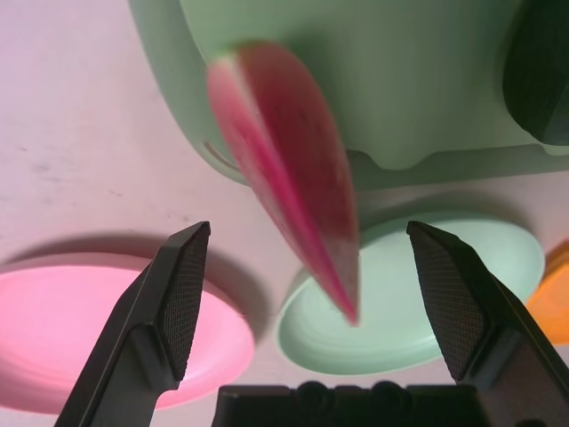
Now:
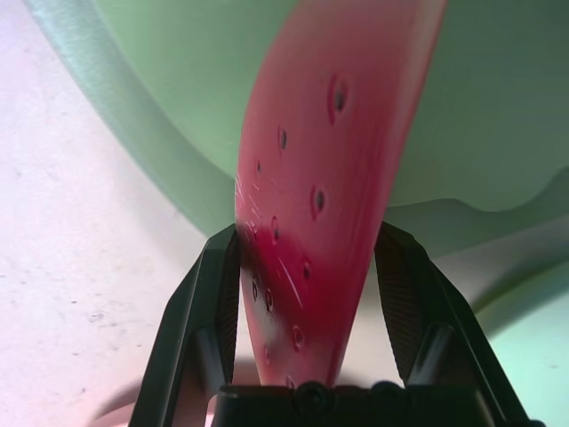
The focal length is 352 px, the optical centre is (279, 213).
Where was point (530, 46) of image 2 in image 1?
[446, 65]
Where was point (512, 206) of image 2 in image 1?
[397, 171]
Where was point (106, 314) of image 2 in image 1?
[51, 168]
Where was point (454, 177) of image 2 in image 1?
[371, 138]
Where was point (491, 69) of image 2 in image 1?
[419, 71]
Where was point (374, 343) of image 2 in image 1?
[273, 247]
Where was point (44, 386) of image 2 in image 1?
out of view
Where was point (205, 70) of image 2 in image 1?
out of view
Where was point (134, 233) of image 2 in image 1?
[106, 101]
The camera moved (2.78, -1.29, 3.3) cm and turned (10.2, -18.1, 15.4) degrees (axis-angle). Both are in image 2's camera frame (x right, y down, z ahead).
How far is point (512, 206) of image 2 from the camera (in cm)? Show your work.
Same point in image 1: (397, 171)
Lens distortion: small
With the camera's turn undone = (397, 171) rotated by (-10.2, 18.1, -15.4) degrees = (526, 181)
Shift in y = 181 - 206 = -25 px
Pixels from centre = 181 - 213 = -32 px
Depth = (focal length · move down - pixels from centre · move ahead) / shift = (352 · (-1.29) - (-32) · 3.3) / (-25) = (-454.08 - (-105.6)) / (-25) = -348.48 / (-25) = 13.9 cm
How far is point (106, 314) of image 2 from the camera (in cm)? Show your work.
Same point in image 1: (51, 168)
Lens distortion: small
With the camera's turn undone = (51, 168) rotated by (-10.2, 18.1, -15.4) degrees = (189, 273)
Shift in x = 189 - 106 = 83 px
Pixels from centre = 189 - 279 = -90 px
Depth = (focal length · move right - pixels from centre · move ahead) / shift = (352 · 2.78 - (-90) · 3.3) / 83 = (978.56 - (-297)) / 83 = 1275.56 / 83 = 15.4 cm
